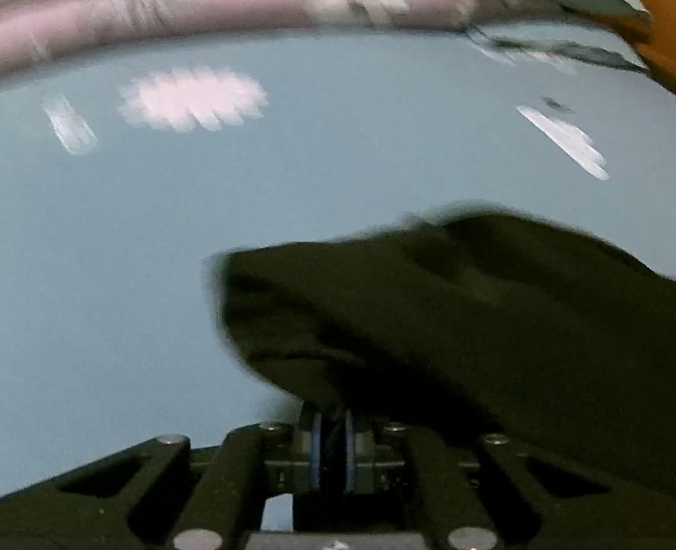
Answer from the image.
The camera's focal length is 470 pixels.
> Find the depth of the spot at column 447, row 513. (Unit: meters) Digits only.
0.068
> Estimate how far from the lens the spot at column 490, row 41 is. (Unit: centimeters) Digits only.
69.7
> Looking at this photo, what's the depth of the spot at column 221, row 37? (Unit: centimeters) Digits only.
60.3
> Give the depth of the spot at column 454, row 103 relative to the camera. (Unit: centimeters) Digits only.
48.2
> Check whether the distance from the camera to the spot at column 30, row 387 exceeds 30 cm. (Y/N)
N.
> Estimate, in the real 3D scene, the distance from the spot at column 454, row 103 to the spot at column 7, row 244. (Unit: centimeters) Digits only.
45.2
